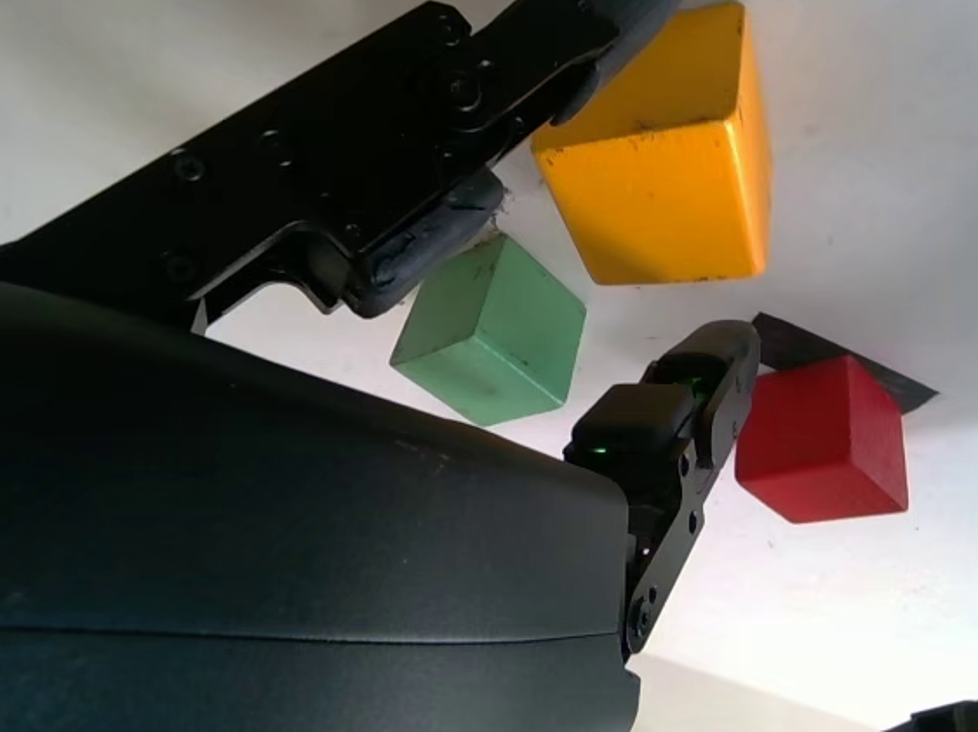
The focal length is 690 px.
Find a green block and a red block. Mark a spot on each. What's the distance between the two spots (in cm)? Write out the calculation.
Green block: pixel (489, 341), depth ≈ 23.0 cm
Red block: pixel (822, 444), depth ≈ 24.7 cm
Gap in the image plane ≈ 12.4 cm
Depth gap = 24.7 - 23.0 = 1.7 cm
Distance = √(gap in the image plane² + depth gap²) = √(12.4² + 1.7²) = 12.5 cm
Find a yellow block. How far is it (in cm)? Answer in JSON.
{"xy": [658, 174], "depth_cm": 15.3}
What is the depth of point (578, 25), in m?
0.096
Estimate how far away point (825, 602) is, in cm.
49.2
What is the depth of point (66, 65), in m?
0.224
